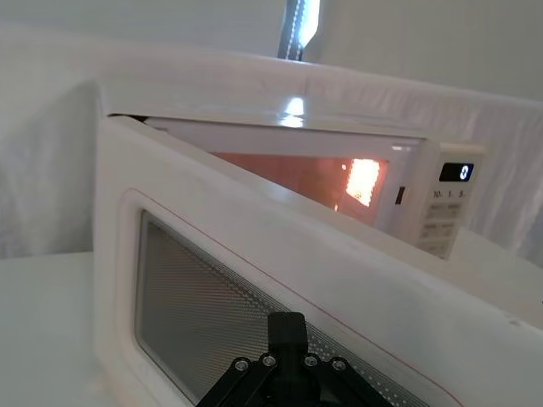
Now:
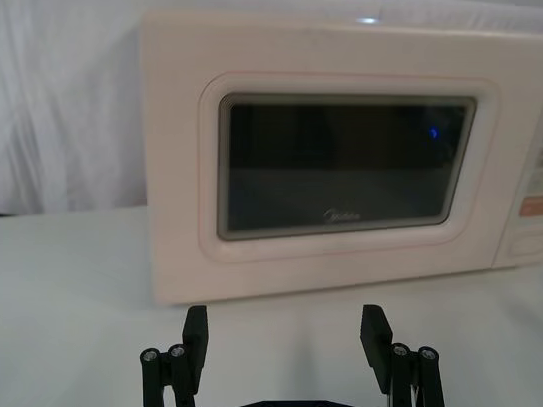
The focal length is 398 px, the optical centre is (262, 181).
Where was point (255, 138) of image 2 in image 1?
hidden
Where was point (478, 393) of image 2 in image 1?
out of view
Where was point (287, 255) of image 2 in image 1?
hidden
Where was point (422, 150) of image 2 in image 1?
hidden
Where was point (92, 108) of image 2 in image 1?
[32, 156]
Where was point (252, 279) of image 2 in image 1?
hidden
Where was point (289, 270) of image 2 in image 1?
hidden
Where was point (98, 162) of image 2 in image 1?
[34, 207]
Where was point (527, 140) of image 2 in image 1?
[413, 218]
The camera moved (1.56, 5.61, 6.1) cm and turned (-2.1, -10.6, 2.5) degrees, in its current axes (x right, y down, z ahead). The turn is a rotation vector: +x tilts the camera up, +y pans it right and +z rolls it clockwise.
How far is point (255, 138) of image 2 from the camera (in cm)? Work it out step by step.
Same point in image 1: hidden, so can't triangulate
Estimated depth ≈ 30.7 cm
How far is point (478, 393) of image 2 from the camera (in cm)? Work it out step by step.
Same point in image 1: out of view, so can't triangulate
Estimated depth ≈ 28.7 cm
